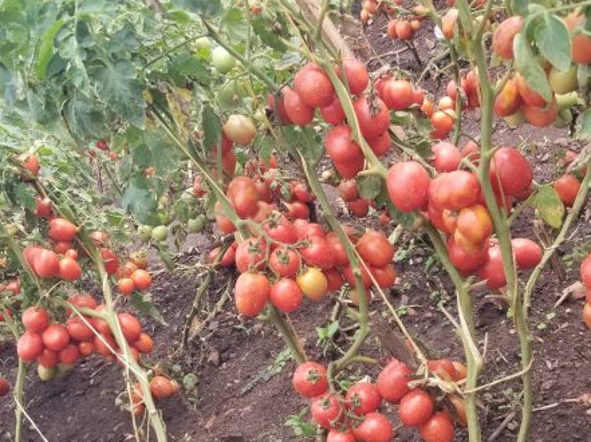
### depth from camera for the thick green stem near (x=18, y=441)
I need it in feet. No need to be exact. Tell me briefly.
Roughly 6 ft from the viewpoint.

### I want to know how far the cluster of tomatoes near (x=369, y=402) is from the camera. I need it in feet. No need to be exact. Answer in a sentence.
I'd say 5 ft.

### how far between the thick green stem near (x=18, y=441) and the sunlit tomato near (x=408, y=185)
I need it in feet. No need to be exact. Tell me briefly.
About 3 ft, straight-line.

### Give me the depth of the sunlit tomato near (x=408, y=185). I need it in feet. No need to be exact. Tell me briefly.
Close to 4 ft.

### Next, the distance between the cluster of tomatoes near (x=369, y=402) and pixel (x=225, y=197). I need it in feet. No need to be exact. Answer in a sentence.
It comes to 1 ft.

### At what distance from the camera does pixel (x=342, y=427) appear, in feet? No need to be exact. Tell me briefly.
Depth: 5 ft.

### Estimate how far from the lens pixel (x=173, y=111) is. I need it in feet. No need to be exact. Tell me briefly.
Approximately 5 ft.

